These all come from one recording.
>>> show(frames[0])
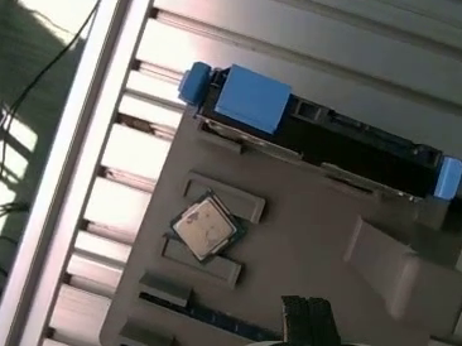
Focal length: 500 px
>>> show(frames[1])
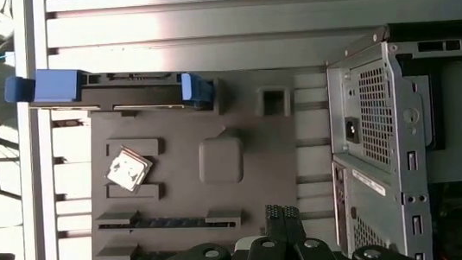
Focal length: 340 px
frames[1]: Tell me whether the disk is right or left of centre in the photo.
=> left
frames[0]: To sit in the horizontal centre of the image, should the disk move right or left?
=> left
